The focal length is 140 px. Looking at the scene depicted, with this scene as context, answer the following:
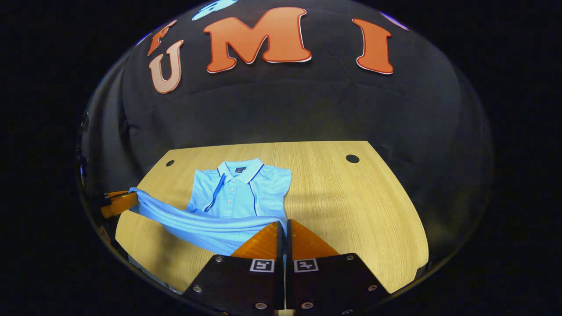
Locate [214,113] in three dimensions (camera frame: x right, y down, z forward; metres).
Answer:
(-0.269, -0.215, 0.480)

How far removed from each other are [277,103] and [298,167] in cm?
26.1

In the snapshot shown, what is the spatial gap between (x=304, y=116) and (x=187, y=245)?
0.587 m

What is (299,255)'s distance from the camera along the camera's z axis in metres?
0.076

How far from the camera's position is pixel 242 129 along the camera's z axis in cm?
54.4

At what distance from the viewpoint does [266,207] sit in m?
0.322

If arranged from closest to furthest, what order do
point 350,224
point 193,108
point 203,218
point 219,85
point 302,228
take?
point 302,228 → point 203,218 → point 350,224 → point 219,85 → point 193,108

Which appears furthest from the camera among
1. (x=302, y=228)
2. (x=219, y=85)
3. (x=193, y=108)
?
(x=193, y=108)

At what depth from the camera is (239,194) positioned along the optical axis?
1.213 ft

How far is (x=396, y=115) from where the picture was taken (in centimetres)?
41.4

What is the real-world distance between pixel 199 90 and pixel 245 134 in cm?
28.5

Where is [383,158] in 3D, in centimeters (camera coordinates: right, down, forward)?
(51.4, -1.6, 57.4)

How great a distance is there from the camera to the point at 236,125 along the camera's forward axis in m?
0.528

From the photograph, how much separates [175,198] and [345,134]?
704 millimetres

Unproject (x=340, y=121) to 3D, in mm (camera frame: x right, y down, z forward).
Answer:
(229, -177, 493)

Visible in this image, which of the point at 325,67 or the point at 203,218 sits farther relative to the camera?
the point at 325,67

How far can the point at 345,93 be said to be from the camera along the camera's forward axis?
39.5 centimetres

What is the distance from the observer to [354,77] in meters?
0.340

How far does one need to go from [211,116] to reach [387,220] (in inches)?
28.09

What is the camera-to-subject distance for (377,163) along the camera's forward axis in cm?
44.6

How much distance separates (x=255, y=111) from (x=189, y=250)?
53.5cm

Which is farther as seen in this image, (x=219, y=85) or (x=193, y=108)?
(x=193, y=108)

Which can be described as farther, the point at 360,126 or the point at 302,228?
the point at 360,126
